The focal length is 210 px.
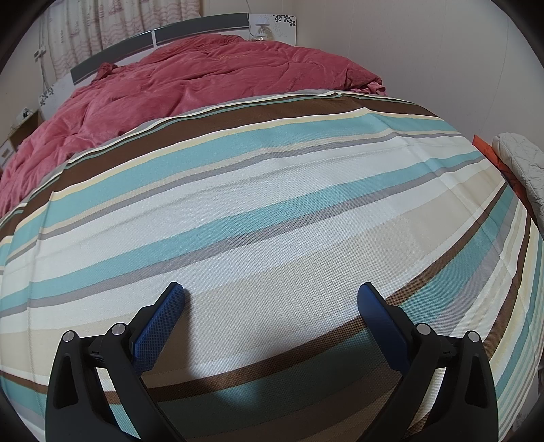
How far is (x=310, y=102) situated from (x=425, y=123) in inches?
8.76

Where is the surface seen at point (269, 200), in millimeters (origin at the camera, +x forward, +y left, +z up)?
(146, 2, 20)

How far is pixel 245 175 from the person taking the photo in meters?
0.16

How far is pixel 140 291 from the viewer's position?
10.4cm

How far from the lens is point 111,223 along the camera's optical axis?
0.13 meters

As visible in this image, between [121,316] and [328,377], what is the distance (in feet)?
0.40

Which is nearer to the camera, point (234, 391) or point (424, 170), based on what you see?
point (234, 391)

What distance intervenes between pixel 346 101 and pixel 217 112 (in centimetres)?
19.1

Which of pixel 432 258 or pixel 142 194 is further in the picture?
pixel 142 194

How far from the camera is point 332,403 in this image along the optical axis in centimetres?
7.6

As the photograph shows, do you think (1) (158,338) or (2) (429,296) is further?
(2) (429,296)

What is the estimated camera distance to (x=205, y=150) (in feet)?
0.59

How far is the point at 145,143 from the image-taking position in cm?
19.7

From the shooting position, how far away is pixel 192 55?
0.59m

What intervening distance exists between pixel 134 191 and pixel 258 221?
115 millimetres

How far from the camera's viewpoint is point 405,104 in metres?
0.31

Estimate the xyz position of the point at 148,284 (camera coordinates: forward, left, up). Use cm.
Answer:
(10.7, 7.5, -3.4)
